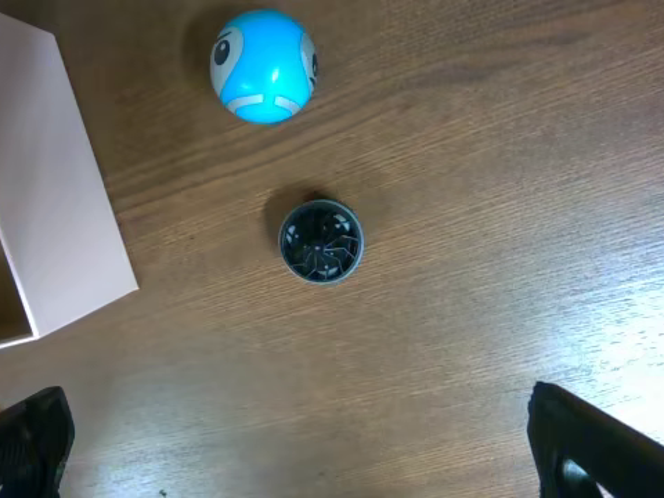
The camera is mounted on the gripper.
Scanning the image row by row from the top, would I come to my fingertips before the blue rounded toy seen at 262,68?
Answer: No
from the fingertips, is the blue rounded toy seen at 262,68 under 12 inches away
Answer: Yes
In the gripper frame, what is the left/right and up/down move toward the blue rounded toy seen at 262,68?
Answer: 0.6 inches to the left and 2.3 inches up
